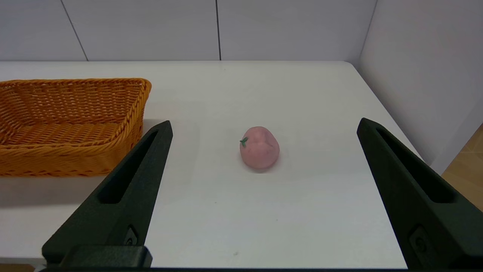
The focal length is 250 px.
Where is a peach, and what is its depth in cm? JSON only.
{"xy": [260, 147], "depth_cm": 44.1}
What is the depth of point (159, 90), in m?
0.679
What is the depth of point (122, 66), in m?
0.799
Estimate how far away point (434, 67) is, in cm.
49.1
